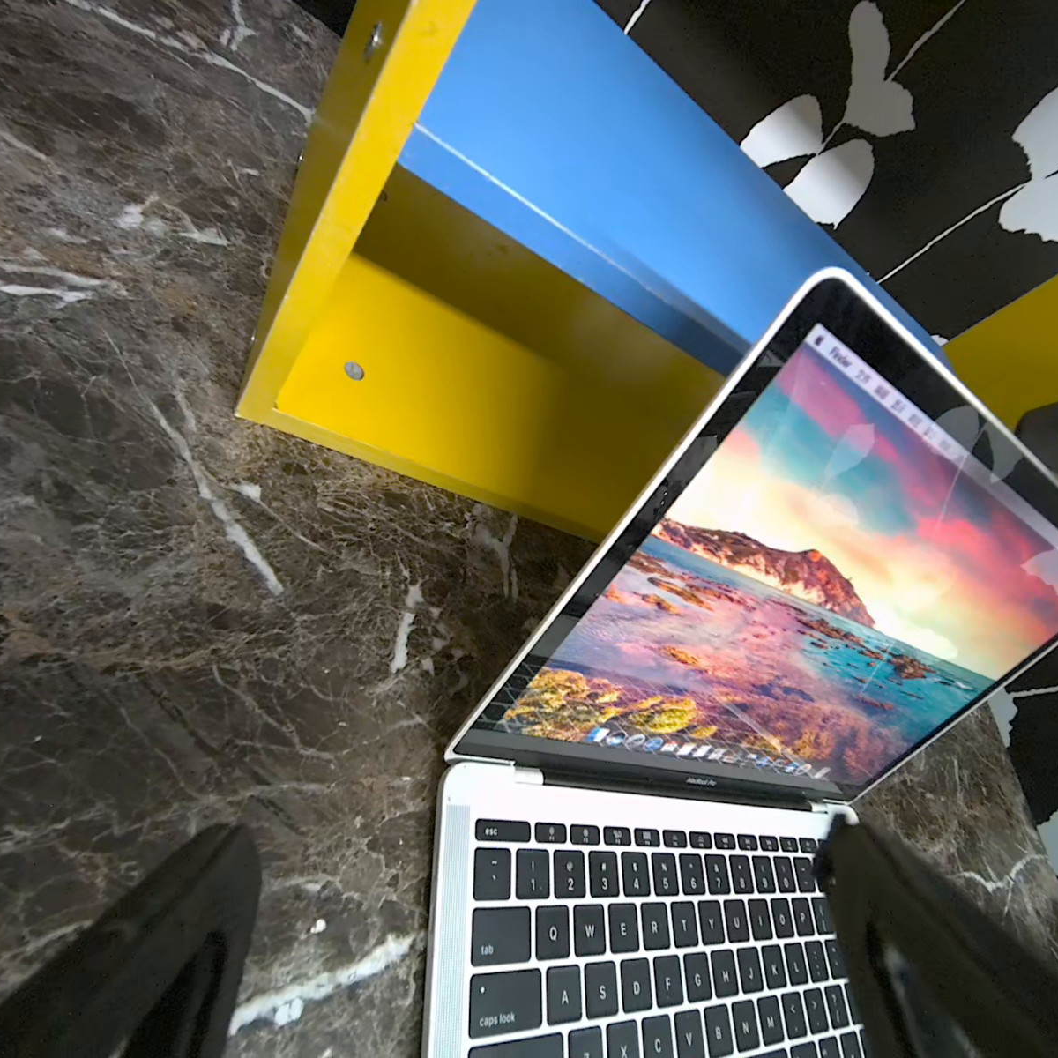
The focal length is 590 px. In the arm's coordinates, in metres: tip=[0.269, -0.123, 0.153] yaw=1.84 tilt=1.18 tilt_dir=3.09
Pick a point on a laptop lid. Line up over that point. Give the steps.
Laptop lid: at (851, 556)
Going straight down, the gripper lands at: (269, 899)
Error right in the image ≈ 0.136 m
Error up in the image ≈ 0.096 m
Image right, in the arm's axes = (cos(yaw), sin(yaw)) = (cos(1.84), sin(1.84)) = (-0.266, 0.964)
Image up, in the arm's axes = (-sin(yaw), cos(yaw)) = (-0.964, -0.266)
Move = error right * image right + error up * image up = 0.136 * (-0.266, 0.964) + 0.096 * (-0.964, -0.266) = (-0.129, 0.106) m
Goal = tip + move = (0.269, -0.123) + (-0.129, 0.106) = (0.140, -0.017) m
Length of the move = sqrt((-0.129)^2 + 0.106^2) = 0.167 m
Lined up before moving (within 0.02 m)? 0.167 >= 0.02, so no
